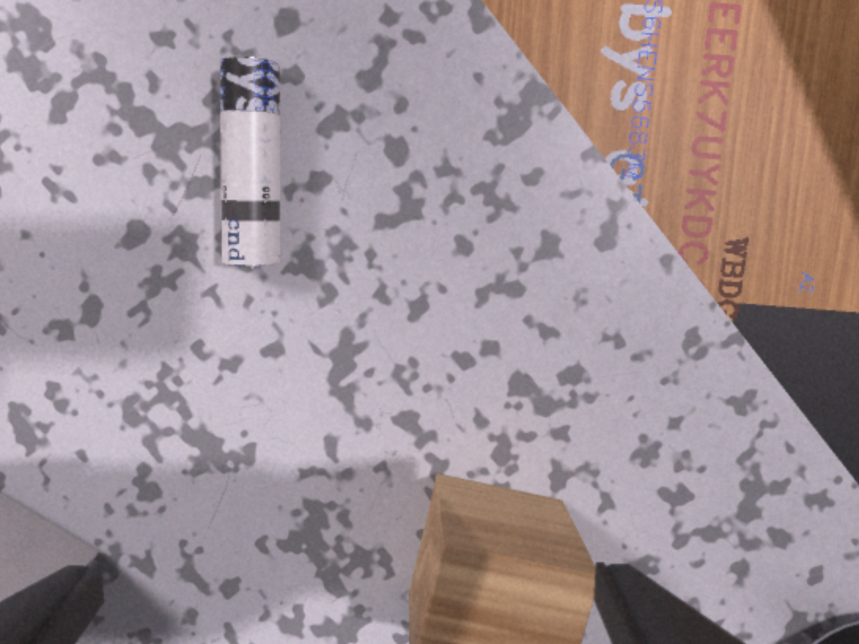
1. Shift needed to aim at pixel (x=54, y=399), excluding any forward motion?
Left: 8.8cm; up: 0.3cm.
2. Going 5cm along the direction the fingers point: short of the block at (x=499, y=570) still? True or false?
False.
3. Is the battery at (x=250, y=161) positioned less than 7cm from the arm's fingertips? True or false?
False.
4. I need the approach-axis distance from the fingertips to pixel (x=305, y=517).
About 6.8cm.
5. How much does the wrist need to advance for the fingertips to be even with pixel (x=54, y=399)?
About 7.0cm.
